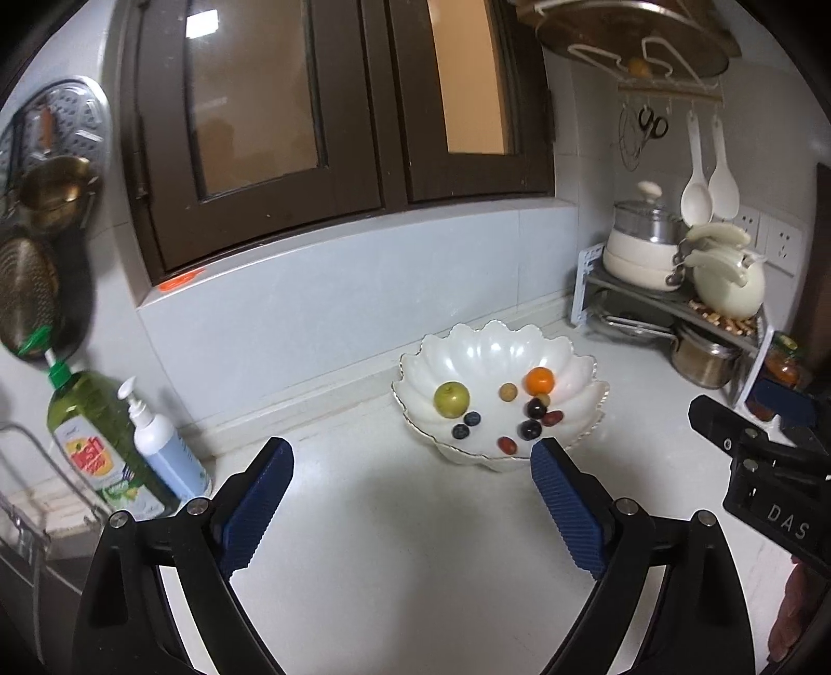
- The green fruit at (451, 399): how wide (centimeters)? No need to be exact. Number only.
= 5
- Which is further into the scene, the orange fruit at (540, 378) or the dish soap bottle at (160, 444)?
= orange fruit
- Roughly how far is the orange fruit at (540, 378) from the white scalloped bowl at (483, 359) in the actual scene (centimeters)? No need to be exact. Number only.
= 11
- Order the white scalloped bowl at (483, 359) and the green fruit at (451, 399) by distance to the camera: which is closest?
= green fruit
